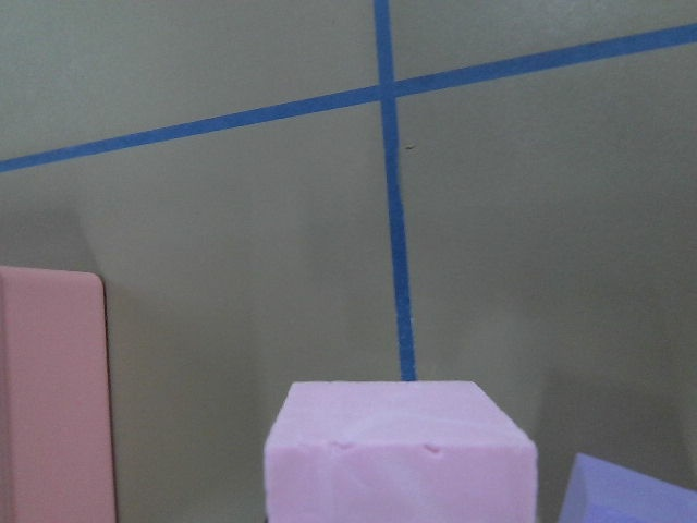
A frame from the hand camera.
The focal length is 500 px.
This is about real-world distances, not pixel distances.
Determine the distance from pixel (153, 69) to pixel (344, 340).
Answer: 24.6 centimetres
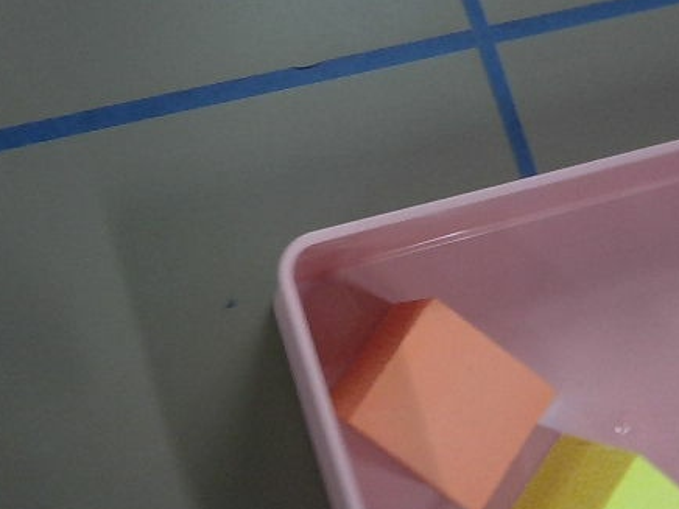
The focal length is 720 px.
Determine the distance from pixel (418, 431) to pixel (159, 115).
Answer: 18.5 centimetres
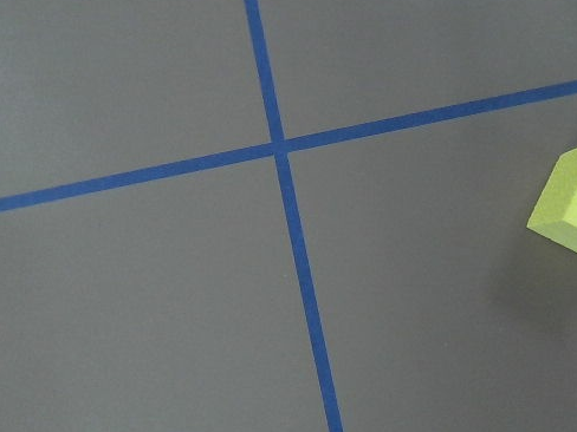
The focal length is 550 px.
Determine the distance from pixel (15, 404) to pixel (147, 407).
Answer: 9.7 centimetres
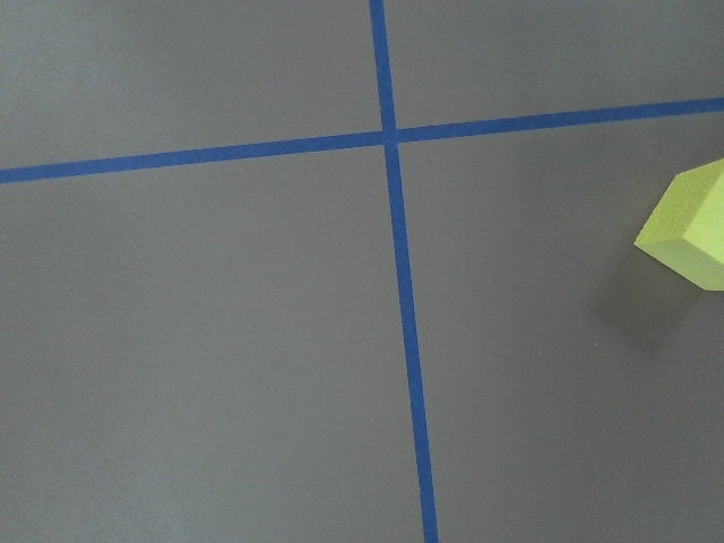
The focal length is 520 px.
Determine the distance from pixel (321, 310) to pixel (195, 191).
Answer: 12.5 centimetres
